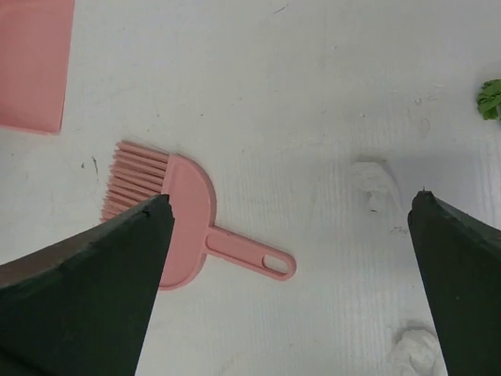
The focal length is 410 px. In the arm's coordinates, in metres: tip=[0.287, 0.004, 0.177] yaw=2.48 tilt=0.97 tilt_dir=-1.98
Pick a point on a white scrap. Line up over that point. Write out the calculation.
White scrap: at (414, 356)
Where the gripper would land: (369, 185)
Error right in the image ~ 0.030 m
Error up in the image ~ -0.121 m
Image right, in the arm's axes = (cos(yaw), sin(yaw)) = (cos(2.48), sin(2.48)) = (-0.789, 0.614)
Image up, in the arm's axes = (-sin(yaw), cos(yaw)) = (-0.614, -0.789)
Move = error right * image right + error up * image up = 0.030 * (-0.789, 0.614) + (-0.121) * (-0.614, -0.789) = (0.051, 0.114) m
Goal = tip + move = (0.287, 0.004) + (0.051, 0.114) = (0.338, 0.118) m
Length of the move = sqrt(0.051**2 + 0.114**2) = 0.125 m
Lined up already (within 0.02 m)? 0.125 >= 0.02, so no
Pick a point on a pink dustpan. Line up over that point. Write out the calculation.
Pink dustpan: at (4, 56)
Where the gripper would land: (369, 185)
Error right in the image ~ -0.384 m
Error up in the image ~ 0.135 m
Image right, in the arm's axes = (cos(yaw), sin(yaw)) = (cos(2.48), sin(2.48)) = (-0.789, 0.614)
Image up, in the arm's axes = (-sin(yaw), cos(yaw)) = (-0.614, -0.789)
Move = error right * image right + error up * image up = -0.384 * (-0.789, 0.614) + 0.135 * (-0.614, -0.789) = (0.220, -0.342) m
Goal = tip + move = (0.287, 0.004) + (0.220, -0.342) = (0.507, -0.338) m
Length of the move = sqrt(0.220**2 + (-0.342)**2) = 0.407 m
Lined up already (within 0.02 m)? 0.407 >= 0.02, so no
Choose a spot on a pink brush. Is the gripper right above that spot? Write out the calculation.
Pink brush: at (151, 172)
Where the gripper would land: (369, 185)
Error right in the image ~ -0.198 m
Error up in the image ~ 0.010 m
Image right, in the arm's axes = (cos(yaw), sin(yaw)) = (cos(2.48), sin(2.48)) = (-0.789, 0.614)
Image up, in the arm's axes = (-sin(yaw), cos(yaw)) = (-0.614, -0.789)
Move = error right * image right + error up * image up = -0.198 * (-0.789, 0.614) + 0.010 * (-0.614, -0.789) = (0.150, -0.129) m
Goal = tip + move = (0.287, 0.004) + (0.150, -0.129) = (0.437, -0.125) m
Length of the move = sqrt(0.150**2 + (-0.129)**2) = 0.198 m
Lined up (within 0.02 m)? 0.198 >= 0.02, so no
